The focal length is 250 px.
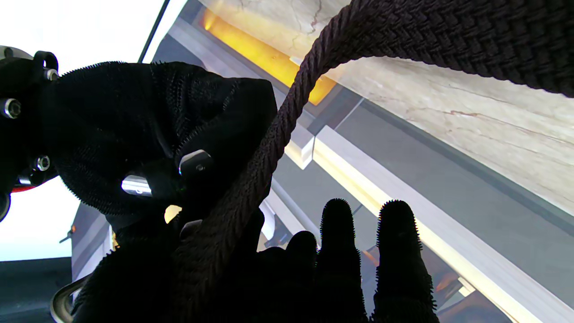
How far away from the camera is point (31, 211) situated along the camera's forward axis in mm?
1088

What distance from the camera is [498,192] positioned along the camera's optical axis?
12.84 inches

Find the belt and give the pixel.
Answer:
(277,130)

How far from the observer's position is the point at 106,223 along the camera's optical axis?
0.931 meters

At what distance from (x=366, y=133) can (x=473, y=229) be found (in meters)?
0.218

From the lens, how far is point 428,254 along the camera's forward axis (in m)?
0.346

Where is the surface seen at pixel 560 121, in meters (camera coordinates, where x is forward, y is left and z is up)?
(0.147, -0.172, 0.030)

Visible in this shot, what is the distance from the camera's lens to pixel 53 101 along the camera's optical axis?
0.115m

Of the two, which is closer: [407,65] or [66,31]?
[407,65]

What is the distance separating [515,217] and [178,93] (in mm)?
411

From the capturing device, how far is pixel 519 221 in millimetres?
307

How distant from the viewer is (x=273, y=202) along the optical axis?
512mm

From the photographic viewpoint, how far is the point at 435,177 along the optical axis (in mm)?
371

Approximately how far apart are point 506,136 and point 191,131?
0.264m

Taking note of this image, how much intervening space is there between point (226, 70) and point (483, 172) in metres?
0.659

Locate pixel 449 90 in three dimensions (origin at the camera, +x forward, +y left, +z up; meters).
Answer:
(0.212, -0.147, 0.069)

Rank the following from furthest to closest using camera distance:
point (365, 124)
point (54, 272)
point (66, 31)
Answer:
point (54, 272) → point (66, 31) → point (365, 124)

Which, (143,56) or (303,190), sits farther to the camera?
(143,56)
